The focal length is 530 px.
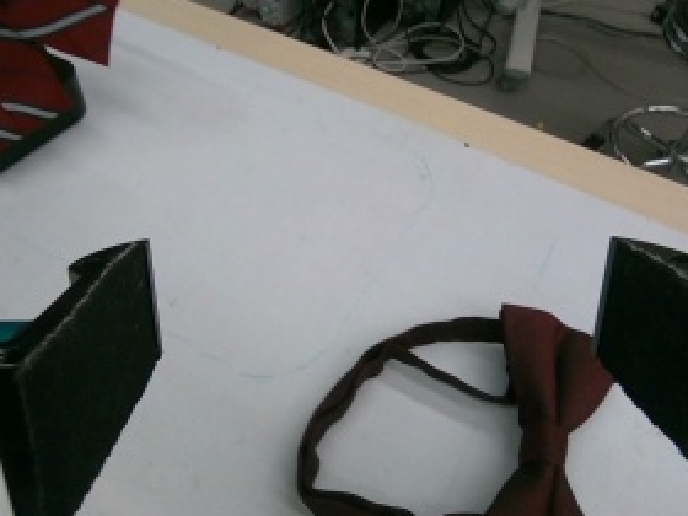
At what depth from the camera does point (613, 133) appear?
1273 mm

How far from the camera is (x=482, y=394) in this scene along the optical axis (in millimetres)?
232

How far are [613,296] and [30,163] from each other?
321mm

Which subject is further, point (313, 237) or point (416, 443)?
point (313, 237)

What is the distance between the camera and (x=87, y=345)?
0.237 ft

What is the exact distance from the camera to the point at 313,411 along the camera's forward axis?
0.223 m

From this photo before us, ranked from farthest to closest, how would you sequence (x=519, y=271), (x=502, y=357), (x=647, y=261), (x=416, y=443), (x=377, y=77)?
1. (x=377, y=77)
2. (x=519, y=271)
3. (x=502, y=357)
4. (x=416, y=443)
5. (x=647, y=261)

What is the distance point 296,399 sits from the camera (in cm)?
23.0

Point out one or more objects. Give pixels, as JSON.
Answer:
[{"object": "dark red bow tie", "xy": [546, 426]}]

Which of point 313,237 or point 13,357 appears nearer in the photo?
point 13,357

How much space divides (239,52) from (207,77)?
6.7 cm

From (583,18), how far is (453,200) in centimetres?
186.4

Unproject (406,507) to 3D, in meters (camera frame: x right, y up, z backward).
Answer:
(0.024, -0.095, -0.207)

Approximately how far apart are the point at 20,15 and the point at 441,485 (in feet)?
0.954

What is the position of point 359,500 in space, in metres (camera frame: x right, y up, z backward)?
(0.006, -0.091, -0.202)

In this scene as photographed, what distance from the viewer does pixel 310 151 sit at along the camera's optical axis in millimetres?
329

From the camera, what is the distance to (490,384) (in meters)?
0.241

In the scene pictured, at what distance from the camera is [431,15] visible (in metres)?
1.633
